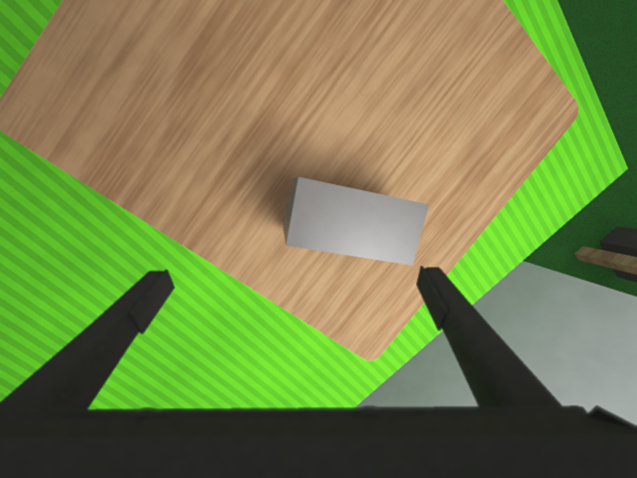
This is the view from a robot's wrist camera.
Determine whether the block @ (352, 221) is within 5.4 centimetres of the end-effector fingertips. Nope.
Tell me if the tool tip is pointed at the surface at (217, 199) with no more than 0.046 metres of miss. Nope.
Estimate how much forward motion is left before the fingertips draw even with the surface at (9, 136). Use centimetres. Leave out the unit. 15.5
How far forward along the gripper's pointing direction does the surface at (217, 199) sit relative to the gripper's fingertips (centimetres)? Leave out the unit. 16.1
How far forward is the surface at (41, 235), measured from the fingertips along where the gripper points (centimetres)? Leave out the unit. 12.8
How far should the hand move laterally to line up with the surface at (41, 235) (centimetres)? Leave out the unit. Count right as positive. -24.3
